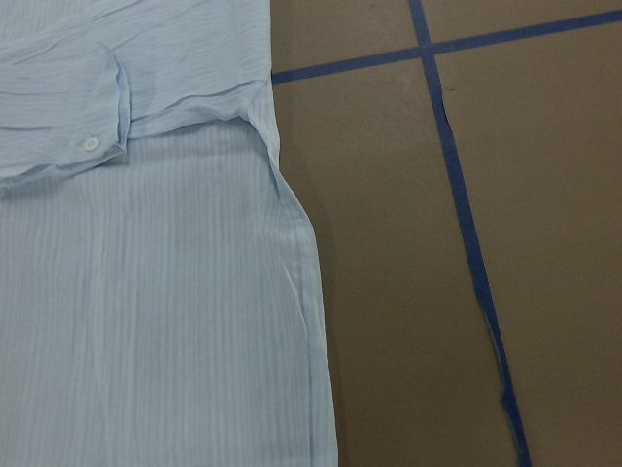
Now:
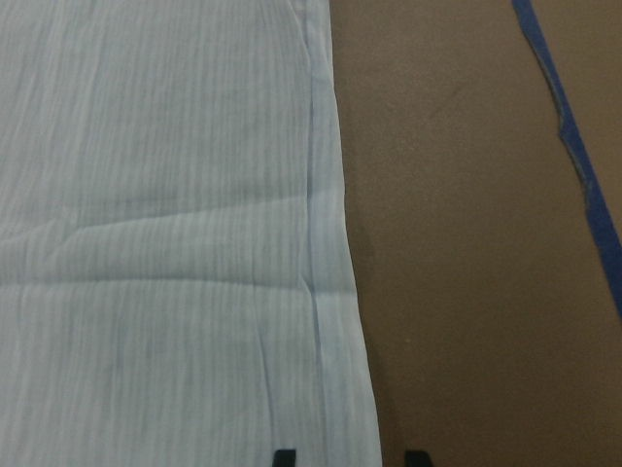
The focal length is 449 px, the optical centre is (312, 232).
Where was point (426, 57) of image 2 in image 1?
[399, 321]
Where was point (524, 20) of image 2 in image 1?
[479, 285]
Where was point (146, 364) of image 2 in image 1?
out of view
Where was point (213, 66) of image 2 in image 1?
[229, 326]
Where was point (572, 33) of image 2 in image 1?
[517, 299]
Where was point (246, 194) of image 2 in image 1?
[263, 453]
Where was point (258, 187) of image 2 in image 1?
[272, 447]
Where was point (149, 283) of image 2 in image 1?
out of view
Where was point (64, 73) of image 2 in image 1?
[109, 330]
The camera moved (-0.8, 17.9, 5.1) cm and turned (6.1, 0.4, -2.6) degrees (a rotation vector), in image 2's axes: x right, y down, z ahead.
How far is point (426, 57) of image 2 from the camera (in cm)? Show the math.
Same point in image 1: (399, 321)
Lens distortion: small
Corrected for the turn = (399, 321) rotated by (-6.1, -0.4, 2.6) degrees = (393, 376)
Shift in y = 376 - 57 = 319 px
Pixels from centre = 376 - 232 = 144 px
Depth = (focal length × move down - pixels from centre × move ahead) / shift = (449 × 17.9 - 144 × 5.1) / 319 = (8037.1 - 734.4) / 319 = 7302.7 / 319 = 22.9 cm
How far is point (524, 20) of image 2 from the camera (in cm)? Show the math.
Same point in image 1: (479, 285)
Lens distortion: small
Corrected for the turn = (479, 285) rotated by (-6.1, -0.4, 2.6) degrees = (475, 342)
Shift in y = 342 - 20 = 322 px
Pixels from centre = 342 - 232 = 110 px
Depth = (focal length × move down - pixels from centre × move ahead) / shift = (449 × 17.9 - 110 × 5.1) / 322 = (8037.1 - 561) / 322 = 7476.1 / 322 = 23.2 cm
